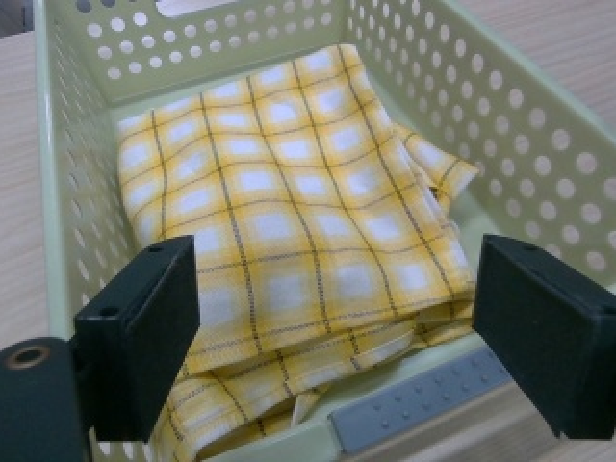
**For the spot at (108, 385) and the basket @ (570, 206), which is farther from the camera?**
the basket @ (570, 206)

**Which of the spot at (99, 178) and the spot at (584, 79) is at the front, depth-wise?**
the spot at (99, 178)

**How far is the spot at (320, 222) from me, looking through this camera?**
about 0.189 m

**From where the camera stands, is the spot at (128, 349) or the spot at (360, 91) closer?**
the spot at (128, 349)

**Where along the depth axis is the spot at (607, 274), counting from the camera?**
about 0.175 m

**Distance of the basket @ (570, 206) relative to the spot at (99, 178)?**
about 0.224 m

